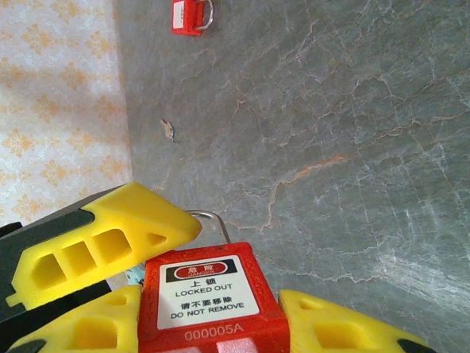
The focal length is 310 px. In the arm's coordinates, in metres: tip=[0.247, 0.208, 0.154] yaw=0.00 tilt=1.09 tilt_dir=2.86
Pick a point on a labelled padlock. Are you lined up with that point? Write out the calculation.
Labelled padlock: pixel (214, 326)
Spot straight below the gripper: (456, 231)
Gap right in the image ≈ 0.015 m (measured parallel to the ground, though from here the point appears left of the landing spot)
Gap up in the image ≈ 0.005 m (measured parallel to the ground, though from here the point appears below the landing spot)
Image right, in the arm's axes = (cos(yaw), sin(yaw)) = (cos(0.00), sin(0.00)) = (1.000, 0.000)
Image up, in the arm's axes = (-sin(yaw), cos(yaw)) = (0.000, 1.000)
Move = gap right * image right + gap up * image up = 0.015 * (1.000, 0.000) + 0.005 * (0.000, 1.000) = (0.015, 0.005) m
Target = tip + move = (0.247, 0.208) + (0.015, 0.005) = (0.262, 0.213) m
Length of the move = sqrt(0.015^2 + 0.005^2) = 0.016 m
Lined up (within 0.02 m)? 0.016 < 0.02, so yes
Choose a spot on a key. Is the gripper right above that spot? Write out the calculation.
Key: pixel (167, 128)
Spot straight below the gripper: (456, 231)
Gap right in the image ≈ -0.399 m
Gap up in the image ≈ 0.048 m
Image right, in the arm's axes = (cos(yaw), sin(yaw)) = (cos(0.00), sin(0.00)) = (1.000, 0.000)
Image up, in the arm's axes = (-sin(yaw), cos(yaw)) = (0.000, 1.000)
Move = gap right * image right + gap up * image up = -0.399 * (1.000, 0.000) + 0.048 * (0.000, 1.000) = (-0.399, 0.048) m
Target = tip + move = (0.247, 0.208) + (-0.399, 0.048) = (-0.152, 0.256) m
Length of the move = sqrt((-0.399)^2 + 0.048^2) = 0.402 m
Lined up (within 0.02 m)? 0.402 >= 0.02, so no
